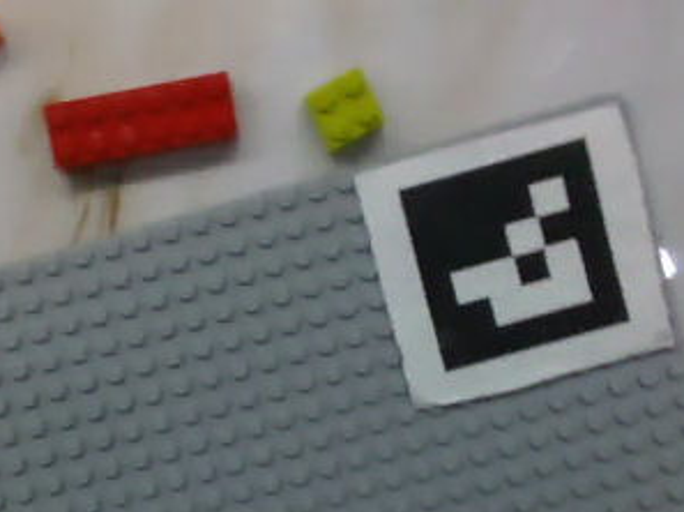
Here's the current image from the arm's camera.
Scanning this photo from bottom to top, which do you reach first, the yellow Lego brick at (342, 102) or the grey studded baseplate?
the grey studded baseplate
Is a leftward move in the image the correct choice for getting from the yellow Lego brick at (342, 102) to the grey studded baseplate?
yes
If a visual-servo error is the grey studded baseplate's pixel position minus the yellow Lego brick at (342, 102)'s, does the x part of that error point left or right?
left
